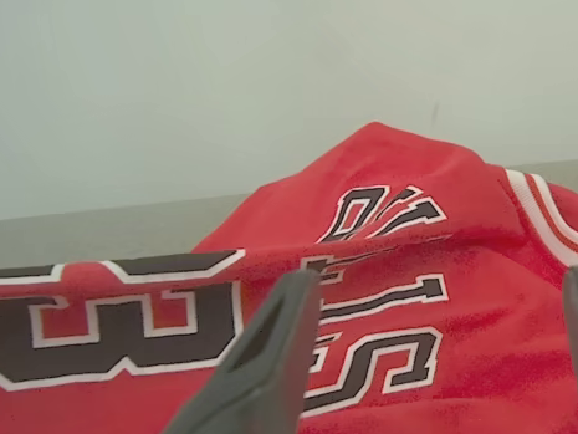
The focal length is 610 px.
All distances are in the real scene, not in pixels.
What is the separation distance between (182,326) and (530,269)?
5.39 inches

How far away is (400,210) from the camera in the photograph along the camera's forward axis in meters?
0.252

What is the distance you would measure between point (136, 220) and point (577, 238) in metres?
0.358

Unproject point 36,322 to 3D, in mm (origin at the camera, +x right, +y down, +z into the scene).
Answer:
(-83, 37, 234)

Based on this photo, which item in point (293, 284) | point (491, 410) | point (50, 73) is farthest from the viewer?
point (50, 73)

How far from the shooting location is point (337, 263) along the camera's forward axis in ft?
0.805

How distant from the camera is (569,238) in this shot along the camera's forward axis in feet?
0.781

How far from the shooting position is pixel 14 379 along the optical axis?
0.774 feet

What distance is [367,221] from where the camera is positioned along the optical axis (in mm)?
258

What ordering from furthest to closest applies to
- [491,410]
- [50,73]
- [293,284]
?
[50,73] → [491,410] → [293,284]

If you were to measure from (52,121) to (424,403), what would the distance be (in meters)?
0.653

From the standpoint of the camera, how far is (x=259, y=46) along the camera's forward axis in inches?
25.07

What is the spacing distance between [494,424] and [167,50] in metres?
0.569

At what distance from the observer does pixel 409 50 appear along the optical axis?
1.909ft

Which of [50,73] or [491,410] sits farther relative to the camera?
[50,73]

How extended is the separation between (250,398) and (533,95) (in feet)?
1.774

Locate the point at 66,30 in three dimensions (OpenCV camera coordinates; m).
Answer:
(-0.215, -0.186, 0.708)

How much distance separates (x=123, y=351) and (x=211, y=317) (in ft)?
0.102

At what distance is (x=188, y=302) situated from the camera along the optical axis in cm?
23.5

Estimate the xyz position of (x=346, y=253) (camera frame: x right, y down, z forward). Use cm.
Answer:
(2.2, 1.4, 24.1)

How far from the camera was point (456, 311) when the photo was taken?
22.7cm

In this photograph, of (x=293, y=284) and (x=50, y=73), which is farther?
(x=50, y=73)
